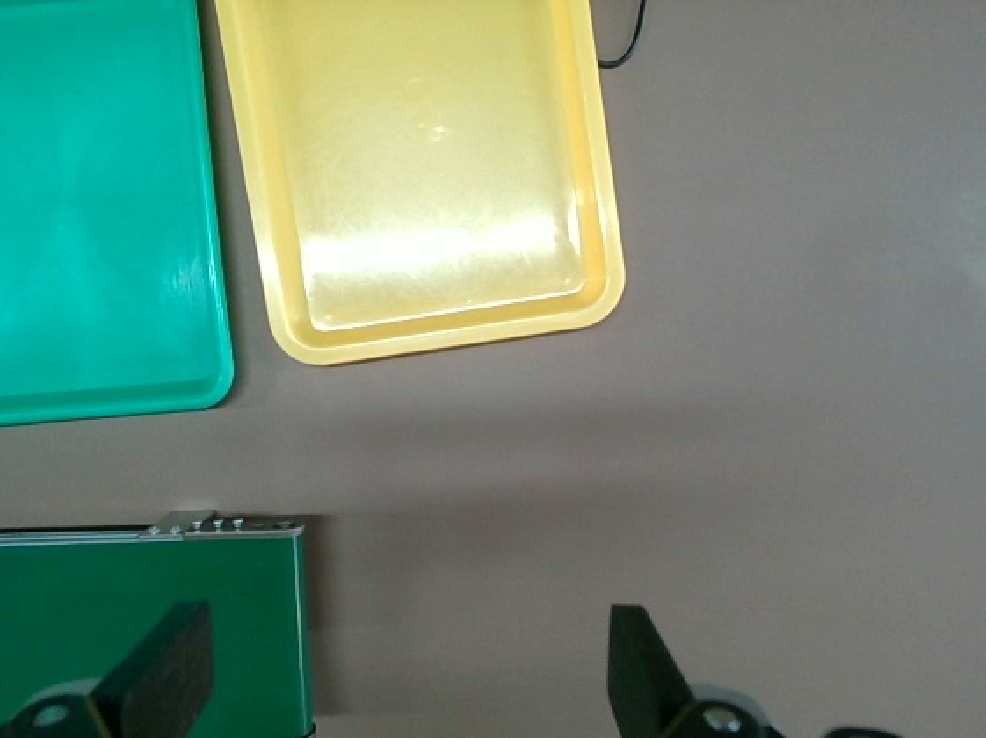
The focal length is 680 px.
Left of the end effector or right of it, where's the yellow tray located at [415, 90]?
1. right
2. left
2

